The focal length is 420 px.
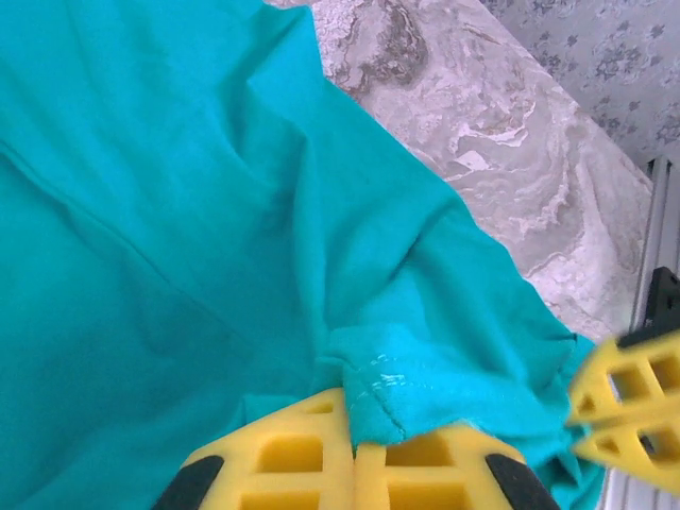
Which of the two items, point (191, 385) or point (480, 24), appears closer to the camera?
point (191, 385)

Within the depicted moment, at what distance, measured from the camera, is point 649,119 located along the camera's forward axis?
0.526 meters

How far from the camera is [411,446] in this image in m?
0.071

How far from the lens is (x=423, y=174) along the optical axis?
0.952ft

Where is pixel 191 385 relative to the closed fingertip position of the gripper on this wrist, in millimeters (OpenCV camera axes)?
(-64, 18, 77)

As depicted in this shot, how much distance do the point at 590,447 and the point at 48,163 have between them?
0.761 ft

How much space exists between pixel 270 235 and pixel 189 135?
0.065 metres

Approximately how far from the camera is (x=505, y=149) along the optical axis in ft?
1.236

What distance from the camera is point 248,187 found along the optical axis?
0.686 ft

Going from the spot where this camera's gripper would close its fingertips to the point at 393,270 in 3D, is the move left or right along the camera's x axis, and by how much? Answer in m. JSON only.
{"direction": "right", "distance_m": 0.026}

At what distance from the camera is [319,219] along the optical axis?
217mm

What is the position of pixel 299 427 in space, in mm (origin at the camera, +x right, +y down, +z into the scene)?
(-8, 30, 72)

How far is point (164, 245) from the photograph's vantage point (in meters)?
0.182

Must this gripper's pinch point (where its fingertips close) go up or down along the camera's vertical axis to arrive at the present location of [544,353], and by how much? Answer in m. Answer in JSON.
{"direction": "down", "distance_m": 0.025}

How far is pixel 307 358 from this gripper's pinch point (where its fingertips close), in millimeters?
101

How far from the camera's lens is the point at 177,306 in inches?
6.90

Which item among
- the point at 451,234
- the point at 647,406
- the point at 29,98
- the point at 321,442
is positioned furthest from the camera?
the point at 451,234

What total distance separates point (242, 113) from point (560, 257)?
28.1cm

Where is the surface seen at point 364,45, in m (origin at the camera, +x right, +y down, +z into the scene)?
(0.016, -0.173, 0.340)

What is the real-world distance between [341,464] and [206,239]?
15.2 centimetres

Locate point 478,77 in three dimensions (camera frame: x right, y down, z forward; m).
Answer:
(0.130, -0.174, 0.404)

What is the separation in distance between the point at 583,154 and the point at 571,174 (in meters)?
0.049

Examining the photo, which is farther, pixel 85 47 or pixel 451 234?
pixel 451 234

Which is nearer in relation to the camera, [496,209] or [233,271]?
[233,271]

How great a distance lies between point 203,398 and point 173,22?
0.213m

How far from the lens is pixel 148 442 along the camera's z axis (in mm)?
154

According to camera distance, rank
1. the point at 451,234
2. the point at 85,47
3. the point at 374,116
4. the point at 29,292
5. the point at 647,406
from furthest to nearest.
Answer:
the point at 374,116
the point at 451,234
the point at 85,47
the point at 29,292
the point at 647,406
